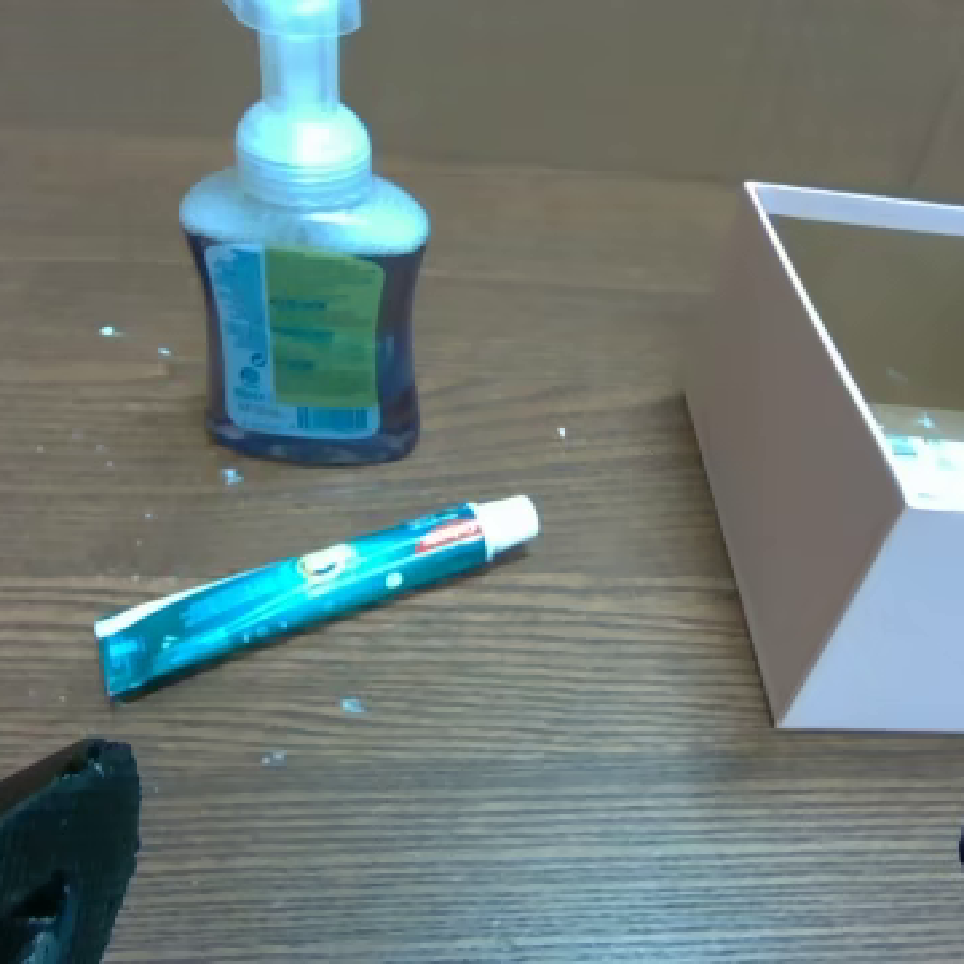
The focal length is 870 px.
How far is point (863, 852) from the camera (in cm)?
25.3
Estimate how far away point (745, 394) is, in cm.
32.5
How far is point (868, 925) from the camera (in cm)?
23.8
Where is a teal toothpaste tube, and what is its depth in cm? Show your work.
Location: (226, 617)
Opposite edges: (103, 662), (532, 503)
Span in pixels = √((532 − 103)² + (662 − 503)²) = 458 px
Actual span ≈ 14.6 cm
Depth = focal length × actual span / span in pixels = 870 × 14.6 / 458 = 27.7 cm
